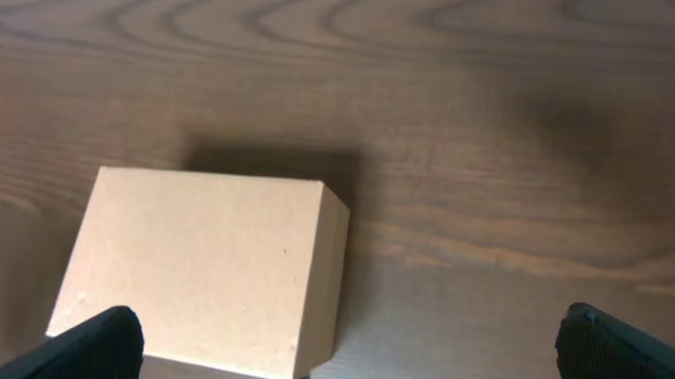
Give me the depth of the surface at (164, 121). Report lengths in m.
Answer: 0.483 meters
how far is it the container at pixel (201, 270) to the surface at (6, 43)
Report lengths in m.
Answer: 0.500 meters
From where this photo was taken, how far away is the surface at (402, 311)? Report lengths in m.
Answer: 0.374 meters
